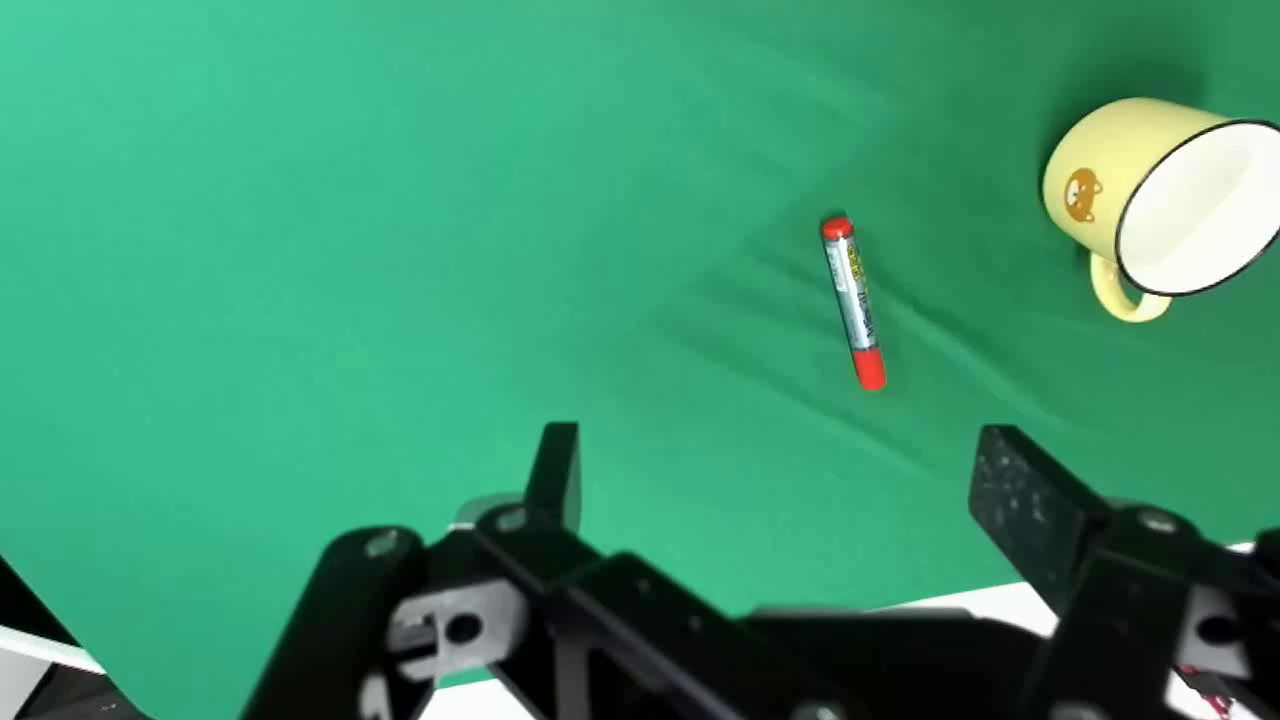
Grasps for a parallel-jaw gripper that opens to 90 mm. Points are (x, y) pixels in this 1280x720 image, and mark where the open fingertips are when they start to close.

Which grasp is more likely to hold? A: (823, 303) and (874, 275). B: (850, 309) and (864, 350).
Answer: A

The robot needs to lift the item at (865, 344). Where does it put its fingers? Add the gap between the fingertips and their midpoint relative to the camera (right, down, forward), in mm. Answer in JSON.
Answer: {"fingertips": [[824, 318], [881, 298]], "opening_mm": 39, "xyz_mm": [139, -37, 490]}

